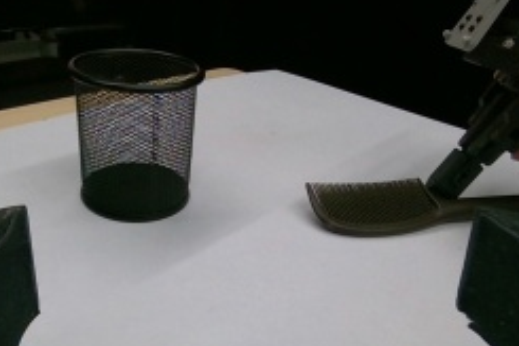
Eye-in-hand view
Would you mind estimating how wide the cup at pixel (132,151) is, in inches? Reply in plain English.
The real width of the cup at pixel (132,151) is roughly 2.9 inches.
